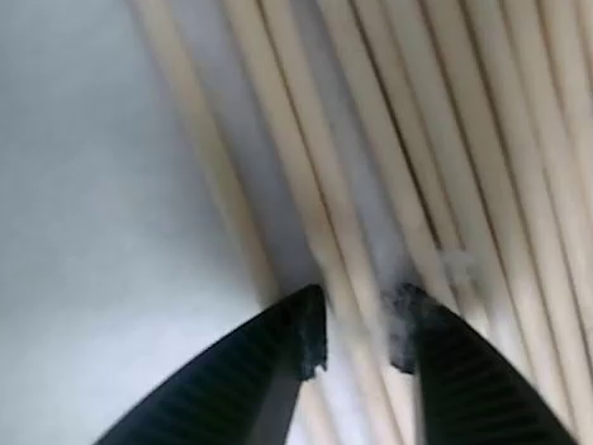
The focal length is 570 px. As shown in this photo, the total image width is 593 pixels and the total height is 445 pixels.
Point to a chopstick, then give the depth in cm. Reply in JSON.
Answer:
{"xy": [311, 204], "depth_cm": 12.5}

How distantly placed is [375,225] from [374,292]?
16mm

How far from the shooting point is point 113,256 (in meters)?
0.130

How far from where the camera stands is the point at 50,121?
0.120 m

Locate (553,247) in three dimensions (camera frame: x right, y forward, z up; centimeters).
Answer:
(5.9, 12.6, -0.6)

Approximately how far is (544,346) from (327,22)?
0.300 ft

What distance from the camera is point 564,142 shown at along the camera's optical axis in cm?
11.8

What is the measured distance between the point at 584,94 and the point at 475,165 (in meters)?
0.026

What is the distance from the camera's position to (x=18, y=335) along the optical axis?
137 mm

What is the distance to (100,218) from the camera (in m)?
0.127

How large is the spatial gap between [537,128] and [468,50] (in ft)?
0.074

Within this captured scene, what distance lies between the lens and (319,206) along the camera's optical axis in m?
0.125

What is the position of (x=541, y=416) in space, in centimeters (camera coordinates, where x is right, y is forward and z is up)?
(3.9, 8.8, -3.1)

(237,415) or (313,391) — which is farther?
(313,391)

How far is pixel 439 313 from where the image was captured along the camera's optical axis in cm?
11.7

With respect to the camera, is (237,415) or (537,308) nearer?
(237,415)

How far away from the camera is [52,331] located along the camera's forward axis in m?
0.136
